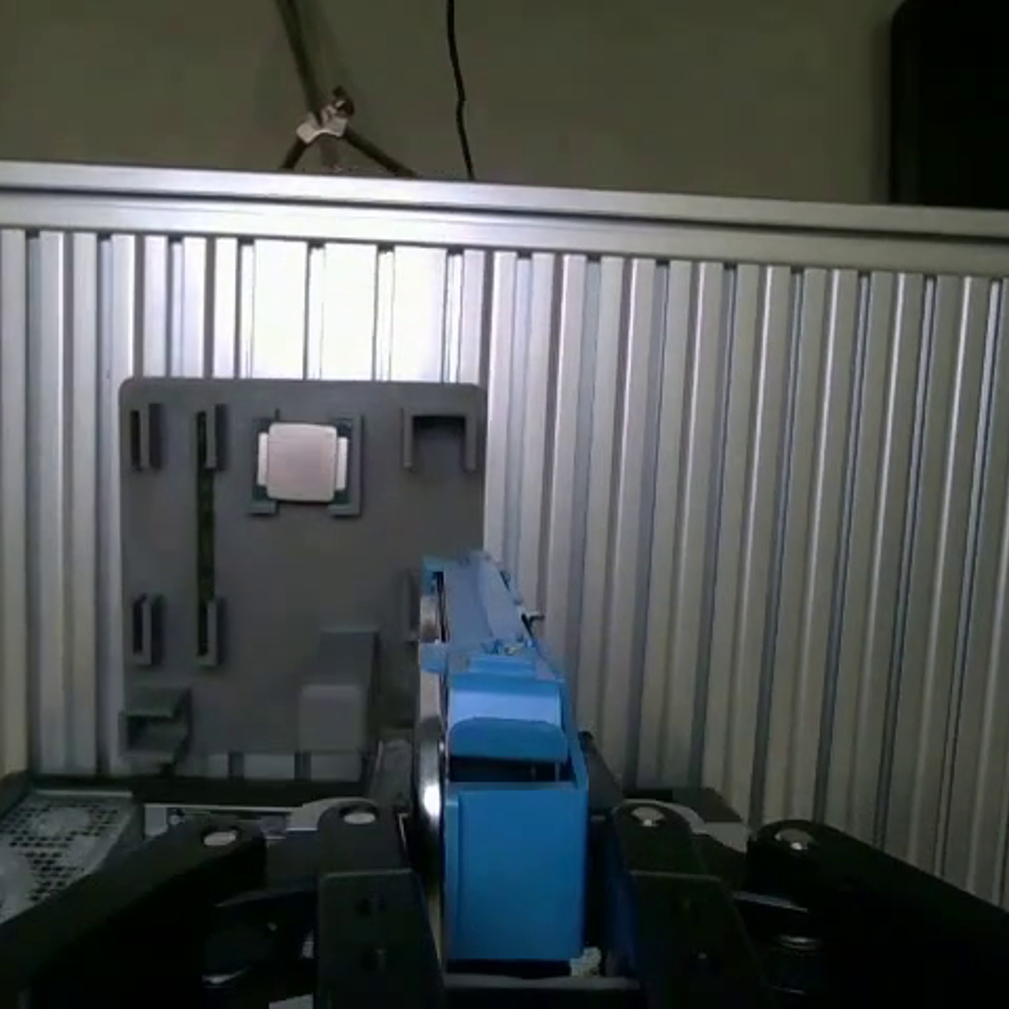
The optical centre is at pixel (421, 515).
Operator: Taking the camera as the origin, where is the disk? Express it as x, y, z in cm along x right, y down, z forward.
Robot: [1.1, 3.4, 12.8]
Operator: Give the 3D coordinates of the small silver chip relative to the camera origin, in cm, with the axis convention x right, y down, z forward.
Robot: [-6.4, -2.7, 45.8]
